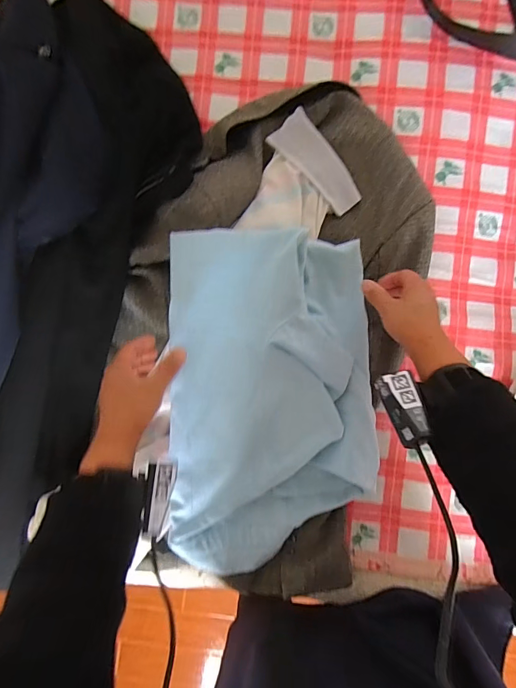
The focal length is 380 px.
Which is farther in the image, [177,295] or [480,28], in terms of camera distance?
[480,28]

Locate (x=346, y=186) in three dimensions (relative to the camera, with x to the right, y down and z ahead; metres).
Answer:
(0.118, -0.210, 0.512)

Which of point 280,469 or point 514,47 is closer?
point 280,469

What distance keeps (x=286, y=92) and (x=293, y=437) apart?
0.459m

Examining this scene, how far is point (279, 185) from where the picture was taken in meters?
0.509

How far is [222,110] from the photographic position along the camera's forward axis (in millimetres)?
555

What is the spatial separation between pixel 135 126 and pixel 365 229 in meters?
0.332

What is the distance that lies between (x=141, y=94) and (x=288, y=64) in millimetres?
215

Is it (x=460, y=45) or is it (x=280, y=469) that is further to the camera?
(x=460, y=45)

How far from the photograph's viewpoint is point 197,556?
1.592 feet

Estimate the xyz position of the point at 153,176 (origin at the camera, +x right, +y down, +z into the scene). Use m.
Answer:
(-0.134, -0.216, 0.494)

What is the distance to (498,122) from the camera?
54.6cm

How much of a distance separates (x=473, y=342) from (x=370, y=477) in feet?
0.790

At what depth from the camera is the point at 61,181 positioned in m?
0.475

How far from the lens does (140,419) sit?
0.367 meters

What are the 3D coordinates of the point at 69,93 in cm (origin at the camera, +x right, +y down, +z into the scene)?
(-23.5, -31.2, 47.8)

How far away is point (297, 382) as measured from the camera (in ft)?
1.566

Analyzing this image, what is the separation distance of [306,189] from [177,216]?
17.3cm

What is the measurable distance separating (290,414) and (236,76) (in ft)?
1.601

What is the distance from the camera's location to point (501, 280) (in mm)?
553

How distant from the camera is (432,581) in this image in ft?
1.725
